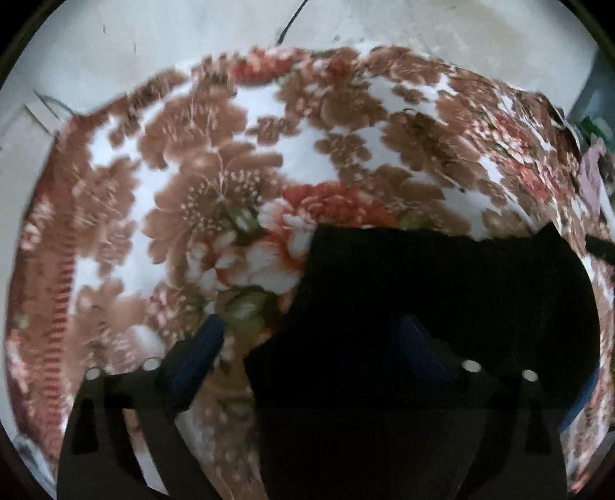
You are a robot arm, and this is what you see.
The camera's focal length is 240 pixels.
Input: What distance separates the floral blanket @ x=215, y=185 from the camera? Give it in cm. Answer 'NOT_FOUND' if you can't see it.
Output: ~27.9 centimetres
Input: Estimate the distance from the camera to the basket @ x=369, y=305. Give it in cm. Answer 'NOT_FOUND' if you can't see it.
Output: NOT_FOUND
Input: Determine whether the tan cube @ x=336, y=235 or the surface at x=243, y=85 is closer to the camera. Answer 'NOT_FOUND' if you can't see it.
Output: NOT_FOUND
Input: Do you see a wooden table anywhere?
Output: no
